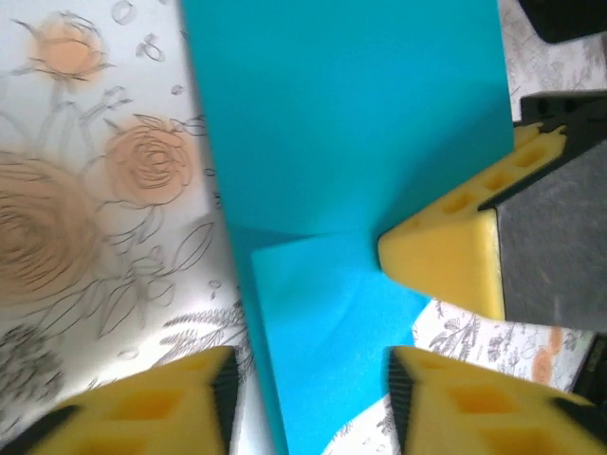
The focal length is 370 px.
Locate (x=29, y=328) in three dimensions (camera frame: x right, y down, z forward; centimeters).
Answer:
(-7.6, 2.7, 10.0)

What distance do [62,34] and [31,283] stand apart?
0.238 ft

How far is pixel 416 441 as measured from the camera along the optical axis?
75 mm

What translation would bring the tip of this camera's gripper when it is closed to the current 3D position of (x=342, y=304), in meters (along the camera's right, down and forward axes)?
(0.012, -0.005, 0.049)

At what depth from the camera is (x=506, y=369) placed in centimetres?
26.6

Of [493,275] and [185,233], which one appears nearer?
[493,275]

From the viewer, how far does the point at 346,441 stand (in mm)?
169

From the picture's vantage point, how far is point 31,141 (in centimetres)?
10.2

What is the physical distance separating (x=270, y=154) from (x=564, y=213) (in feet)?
0.30

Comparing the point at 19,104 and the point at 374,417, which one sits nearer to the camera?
the point at 19,104

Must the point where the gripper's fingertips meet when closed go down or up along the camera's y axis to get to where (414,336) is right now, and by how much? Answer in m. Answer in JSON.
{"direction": "down", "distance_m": 0.025}

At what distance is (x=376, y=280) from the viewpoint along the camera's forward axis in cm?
14.3

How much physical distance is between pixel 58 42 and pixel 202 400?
108mm

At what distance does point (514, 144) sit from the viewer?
0.13 metres

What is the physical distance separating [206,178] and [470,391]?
10.4 cm

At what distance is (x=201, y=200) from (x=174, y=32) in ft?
0.19

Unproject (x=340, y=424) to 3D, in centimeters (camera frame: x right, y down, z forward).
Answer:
(1.5, 8.7, 16.2)

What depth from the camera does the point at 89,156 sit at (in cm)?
11.0

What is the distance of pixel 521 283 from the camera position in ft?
0.33

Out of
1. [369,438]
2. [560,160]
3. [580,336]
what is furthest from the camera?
[580,336]

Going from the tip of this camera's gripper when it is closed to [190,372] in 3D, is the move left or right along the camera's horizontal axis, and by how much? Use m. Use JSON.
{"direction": "left", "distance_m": 0.026}

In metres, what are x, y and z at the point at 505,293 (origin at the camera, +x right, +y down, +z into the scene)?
(0.056, 0.018, 0.103)

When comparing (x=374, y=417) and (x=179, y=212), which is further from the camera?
(x=374, y=417)

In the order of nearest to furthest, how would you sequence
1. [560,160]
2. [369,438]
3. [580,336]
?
1. [560,160]
2. [369,438]
3. [580,336]

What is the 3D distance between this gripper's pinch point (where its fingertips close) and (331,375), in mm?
61

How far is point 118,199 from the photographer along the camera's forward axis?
115 millimetres
